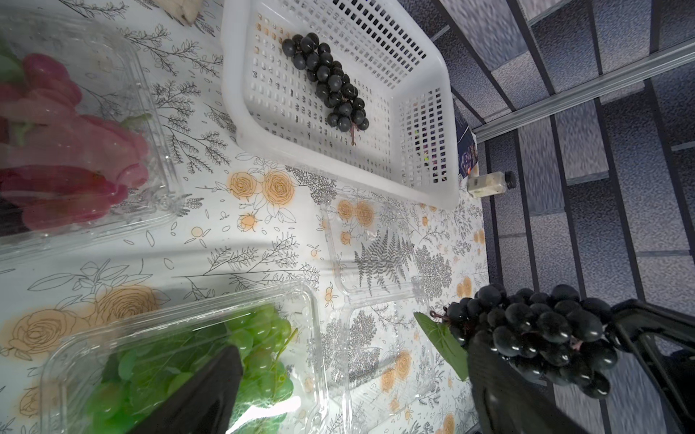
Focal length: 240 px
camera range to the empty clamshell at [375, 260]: 38.9 centimeters.
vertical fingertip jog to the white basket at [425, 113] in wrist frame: 4.4 centimeters up.
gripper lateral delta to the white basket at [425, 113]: 13.2 centimeters right.
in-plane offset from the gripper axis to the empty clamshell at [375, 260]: 4.0 centimeters right / 14.7 centimeters down.
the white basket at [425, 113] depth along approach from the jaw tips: 40.2 centimeters.
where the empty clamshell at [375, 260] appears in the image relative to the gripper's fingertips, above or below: Above.
